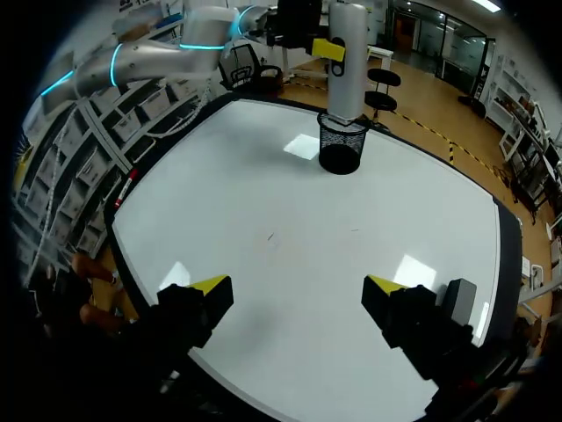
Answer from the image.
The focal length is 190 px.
Where along the depth axis is the surface at <259, 240>, counting from the camera?
=> 27.8 cm
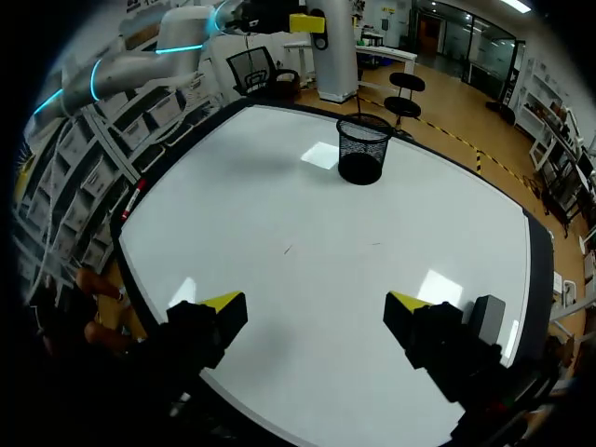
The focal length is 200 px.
Where along the depth axis is the surface at <239, 238>, counting from the camera?
=> 29.6 cm
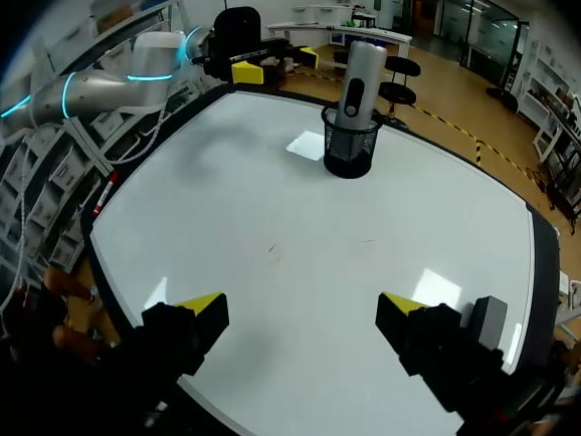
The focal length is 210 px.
Where along the depth axis is the surface at <370, 143>, counting from the camera?
=> 27.2 cm
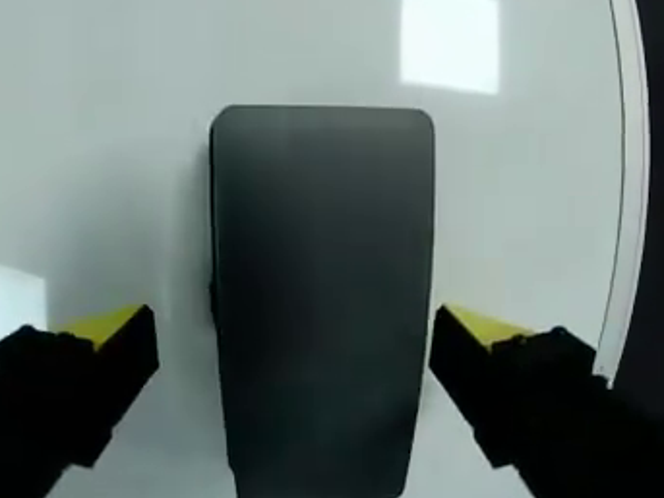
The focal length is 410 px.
Where along the depth axis is the surface at <47, 49>, counting from the camera?
=> 10.1 cm
